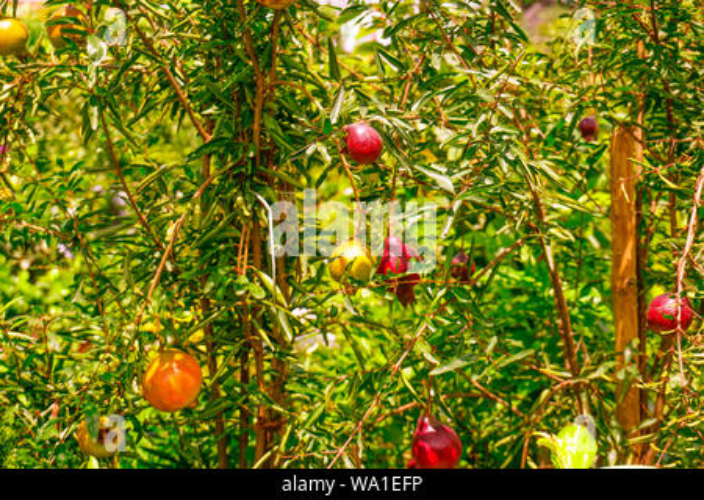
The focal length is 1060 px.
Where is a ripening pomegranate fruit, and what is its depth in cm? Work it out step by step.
Pixel: (172, 380)
Edges: (155, 407), (188, 355)
Apparent size = √((188 - 155)² + (407 - 355)²) = 62 px
True size ≈ 6.1 cm
Depth = focal length × true size / apparent size = 1060 × 6.1 / 62 = 104.3 cm
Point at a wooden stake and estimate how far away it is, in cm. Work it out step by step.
Pixel: (626, 264)
Edges: (623, 127), (629, 436)
Apparent size = √((629 - 623)² + (436 - 127)²) = 309 px
True size ≈ 41.5 cm
Depth = focal length × true size / apparent size = 1060 × 41.5 / 309 = 142.4 cm
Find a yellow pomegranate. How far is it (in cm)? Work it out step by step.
Pixel: (351, 261)
Edges: (327, 264), (374, 260)
Apparent size = √((374 - 327)² + (264 - 260)²) = 47 px
True size ≈ 5.1 cm
Depth = focal length × true size / apparent size = 1060 × 5.1 / 47 = 115.0 cm
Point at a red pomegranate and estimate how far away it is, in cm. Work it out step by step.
Pixel: (435, 446)
Edges: (420, 417), (449, 467)
Apparent size = √((449 - 420)² + (467 - 417)²) = 58 px
True size ≈ 6.2 cm
Depth = focal length × true size / apparent size = 1060 × 6.2 / 58 = 113.3 cm
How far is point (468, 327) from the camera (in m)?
1.168
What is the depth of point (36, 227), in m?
1.260
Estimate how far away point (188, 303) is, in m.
1.250
